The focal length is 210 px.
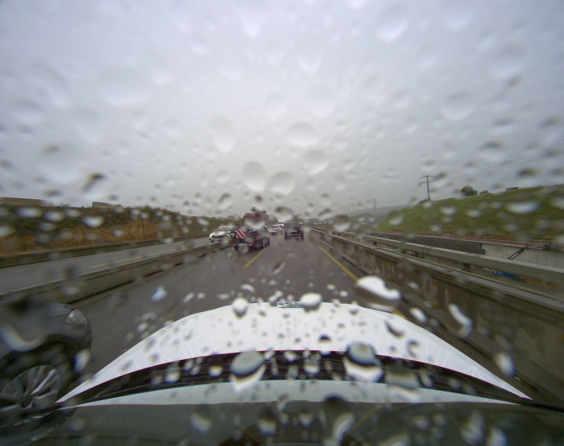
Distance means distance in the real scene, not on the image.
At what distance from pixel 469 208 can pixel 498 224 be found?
837 inches

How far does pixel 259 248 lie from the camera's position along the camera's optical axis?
11.2 metres

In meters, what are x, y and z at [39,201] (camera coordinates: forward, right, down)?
(20.89, -24.42, -1.92)

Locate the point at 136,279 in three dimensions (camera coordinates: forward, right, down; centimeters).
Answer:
(589, -417, 158)

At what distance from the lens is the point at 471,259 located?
339cm

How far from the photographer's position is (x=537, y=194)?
4806 cm

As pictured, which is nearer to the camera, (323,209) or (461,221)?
(323,209)

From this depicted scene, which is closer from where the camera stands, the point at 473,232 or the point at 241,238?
the point at 241,238

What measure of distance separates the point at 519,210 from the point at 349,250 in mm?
63456

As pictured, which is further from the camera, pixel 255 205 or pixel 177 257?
pixel 255 205

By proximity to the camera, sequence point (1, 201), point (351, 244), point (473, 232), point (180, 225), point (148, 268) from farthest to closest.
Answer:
point (473, 232), point (180, 225), point (1, 201), point (351, 244), point (148, 268)

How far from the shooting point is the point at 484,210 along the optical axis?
58361mm

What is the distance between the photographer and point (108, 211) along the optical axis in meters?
24.4

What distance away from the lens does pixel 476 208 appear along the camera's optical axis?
63.1 m

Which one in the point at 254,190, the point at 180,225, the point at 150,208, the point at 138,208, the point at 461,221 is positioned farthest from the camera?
the point at 461,221

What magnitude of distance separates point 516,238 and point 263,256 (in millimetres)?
48913

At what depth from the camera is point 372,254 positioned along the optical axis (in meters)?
5.63

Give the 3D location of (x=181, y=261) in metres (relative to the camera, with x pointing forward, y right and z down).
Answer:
(8.50, -4.21, 1.56)

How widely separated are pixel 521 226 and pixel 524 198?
1393cm

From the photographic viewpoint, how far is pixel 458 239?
52436mm

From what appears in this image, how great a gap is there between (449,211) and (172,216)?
89729 millimetres

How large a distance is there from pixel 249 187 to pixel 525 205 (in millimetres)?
66144

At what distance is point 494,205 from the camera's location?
57.9m
